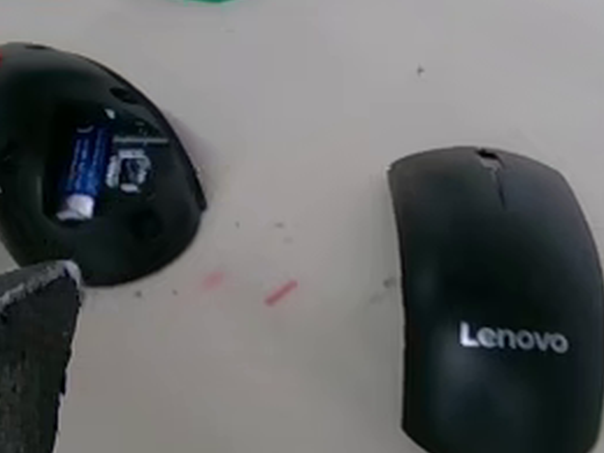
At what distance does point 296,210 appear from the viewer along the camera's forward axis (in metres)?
0.286

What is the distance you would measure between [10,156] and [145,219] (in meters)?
0.040

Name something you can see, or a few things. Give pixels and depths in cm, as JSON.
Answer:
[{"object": "blue battery", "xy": [82, 168], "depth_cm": 25.1}]

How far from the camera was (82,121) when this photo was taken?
10.14 inches

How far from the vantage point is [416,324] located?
9.08 inches

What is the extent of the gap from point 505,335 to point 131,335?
101 mm

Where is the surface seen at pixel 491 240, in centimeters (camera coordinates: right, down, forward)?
(5.0, 0.4, 24.1)

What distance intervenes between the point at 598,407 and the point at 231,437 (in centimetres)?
9.3

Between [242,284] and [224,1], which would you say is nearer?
[242,284]

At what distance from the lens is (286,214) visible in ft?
0.933

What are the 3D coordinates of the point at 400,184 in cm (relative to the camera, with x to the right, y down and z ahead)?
(2.9, -1.2, 27.1)

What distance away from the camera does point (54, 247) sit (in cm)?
24.8

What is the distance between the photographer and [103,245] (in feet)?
0.827

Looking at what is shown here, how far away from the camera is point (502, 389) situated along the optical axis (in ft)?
0.717

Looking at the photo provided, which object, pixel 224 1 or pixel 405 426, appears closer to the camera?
pixel 405 426

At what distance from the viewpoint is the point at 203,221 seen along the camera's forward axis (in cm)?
28.1

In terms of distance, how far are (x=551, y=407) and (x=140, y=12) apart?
22.4 cm

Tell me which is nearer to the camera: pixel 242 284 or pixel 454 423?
pixel 454 423
